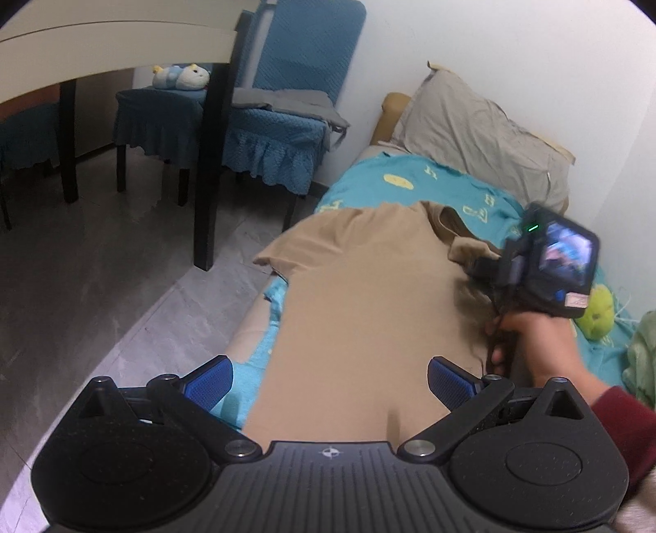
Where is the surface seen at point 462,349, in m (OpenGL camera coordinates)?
(0.128, -0.064, -0.284)

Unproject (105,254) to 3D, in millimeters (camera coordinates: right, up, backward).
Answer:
(-719, 96, -755)

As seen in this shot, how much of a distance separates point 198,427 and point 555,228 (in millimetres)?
266

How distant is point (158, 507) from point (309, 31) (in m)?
1.293

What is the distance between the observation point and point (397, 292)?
32.5 centimetres

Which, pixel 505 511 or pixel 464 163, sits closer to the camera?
pixel 505 511

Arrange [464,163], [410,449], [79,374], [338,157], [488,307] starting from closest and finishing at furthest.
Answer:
1. [410,449]
2. [488,307]
3. [79,374]
4. [464,163]
5. [338,157]

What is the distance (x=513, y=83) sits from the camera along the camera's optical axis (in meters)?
0.803

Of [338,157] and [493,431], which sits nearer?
[493,431]

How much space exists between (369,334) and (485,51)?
1.155m

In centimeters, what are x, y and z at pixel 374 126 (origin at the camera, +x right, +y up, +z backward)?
(15.9, 62.9, -109.3)

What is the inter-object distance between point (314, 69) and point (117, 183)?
910 mm

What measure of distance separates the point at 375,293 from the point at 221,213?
955 millimetres

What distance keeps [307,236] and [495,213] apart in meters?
0.558

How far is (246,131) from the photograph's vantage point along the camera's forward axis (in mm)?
825

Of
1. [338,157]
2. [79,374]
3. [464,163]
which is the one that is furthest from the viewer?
[338,157]

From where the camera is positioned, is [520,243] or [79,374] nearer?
[520,243]

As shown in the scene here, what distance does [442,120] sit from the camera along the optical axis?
87.9 centimetres

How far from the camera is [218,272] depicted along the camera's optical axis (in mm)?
869

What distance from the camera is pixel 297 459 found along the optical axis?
0.056 m

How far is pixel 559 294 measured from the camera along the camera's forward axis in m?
0.204

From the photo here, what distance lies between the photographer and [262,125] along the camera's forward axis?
80.8cm

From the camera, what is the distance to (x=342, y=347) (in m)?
0.248
